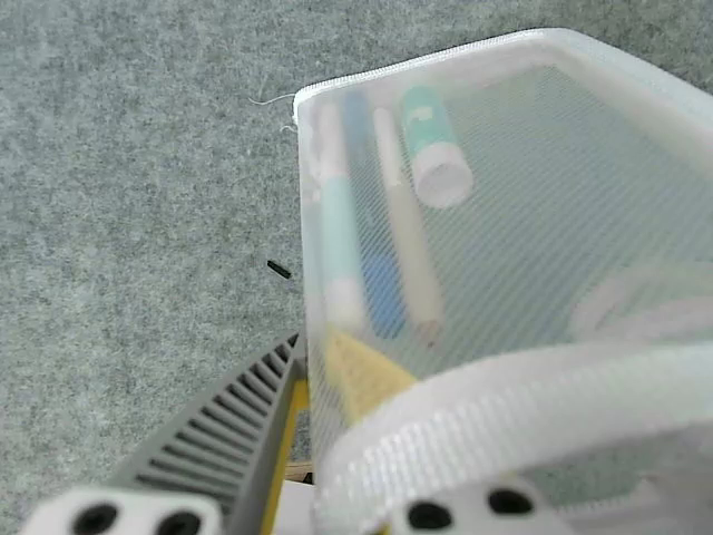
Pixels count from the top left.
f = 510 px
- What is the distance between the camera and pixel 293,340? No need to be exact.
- Depth: 128 millimeters.
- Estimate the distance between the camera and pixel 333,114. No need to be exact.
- It's about 221 millimeters away.
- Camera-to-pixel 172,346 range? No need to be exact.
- It's about 249 millimeters away.
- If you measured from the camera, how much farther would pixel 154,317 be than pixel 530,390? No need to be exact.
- Just about 166 millimeters.
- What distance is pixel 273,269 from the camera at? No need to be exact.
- It's about 246 millimeters away.
